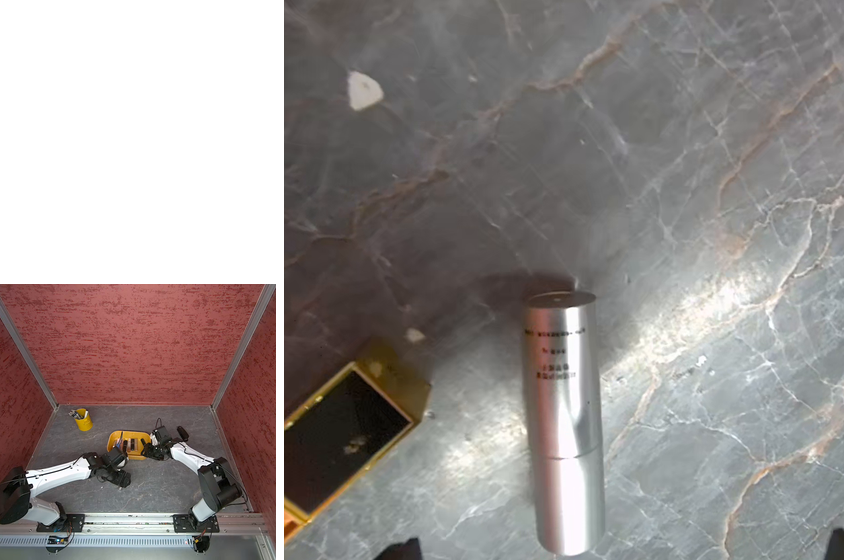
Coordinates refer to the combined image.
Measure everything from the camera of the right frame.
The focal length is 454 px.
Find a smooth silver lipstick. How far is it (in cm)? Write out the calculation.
Pixel: (563, 422)
Edge pixels: (526, 422), (601, 418)
Size in pixels = √((601 − 526)² + (422 − 418)²) = 75 px
True size ≈ 2.3 cm
Depth = focal length × true size ÷ size in pixels = 454 × 2.3 ÷ 75 = 13.9 cm
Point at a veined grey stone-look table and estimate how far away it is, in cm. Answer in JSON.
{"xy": [822, 186], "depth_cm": 16.4}
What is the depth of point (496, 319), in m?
0.14
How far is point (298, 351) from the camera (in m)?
0.13
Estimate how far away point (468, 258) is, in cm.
13.6
